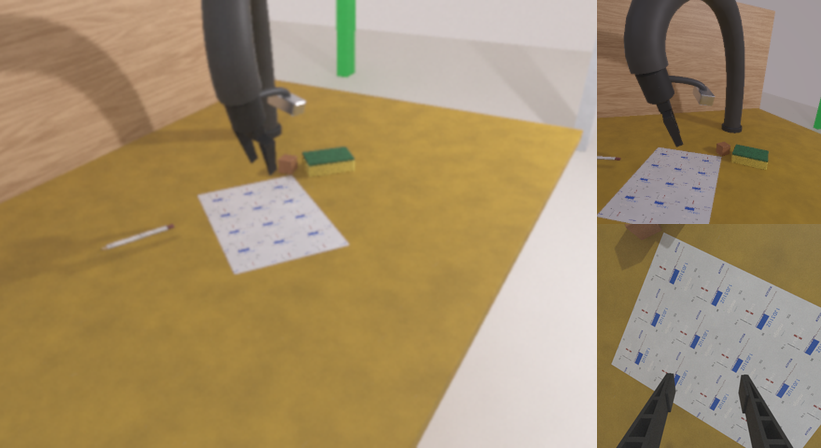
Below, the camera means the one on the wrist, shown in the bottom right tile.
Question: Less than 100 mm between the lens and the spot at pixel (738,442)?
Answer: No.

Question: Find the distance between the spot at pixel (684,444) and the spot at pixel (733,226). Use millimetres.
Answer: 313 mm.

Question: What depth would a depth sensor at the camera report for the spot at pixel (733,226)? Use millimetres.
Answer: 192 mm.

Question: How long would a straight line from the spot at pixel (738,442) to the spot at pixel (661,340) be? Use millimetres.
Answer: 182 mm.

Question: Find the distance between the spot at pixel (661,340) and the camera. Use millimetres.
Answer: 228 mm.

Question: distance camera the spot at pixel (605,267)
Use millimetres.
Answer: 231 mm.

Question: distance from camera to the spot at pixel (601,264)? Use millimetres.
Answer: 232 mm.

